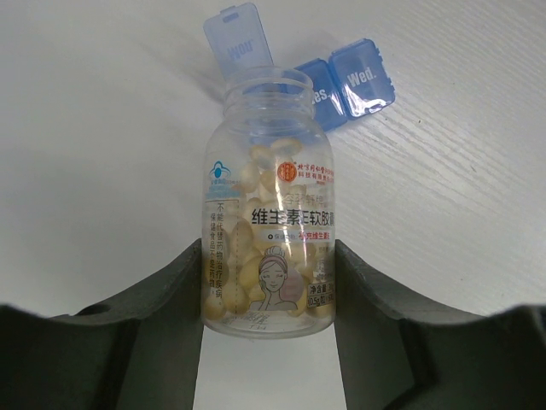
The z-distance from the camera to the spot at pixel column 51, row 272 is 212 mm.
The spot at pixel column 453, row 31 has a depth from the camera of 206 mm.
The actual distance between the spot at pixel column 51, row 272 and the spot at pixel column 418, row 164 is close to 244 mm.
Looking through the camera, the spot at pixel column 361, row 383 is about 95 mm away.
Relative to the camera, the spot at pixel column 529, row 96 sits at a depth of 209 mm.
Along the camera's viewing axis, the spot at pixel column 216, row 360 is 217 mm out.
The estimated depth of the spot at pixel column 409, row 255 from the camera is 214 mm.
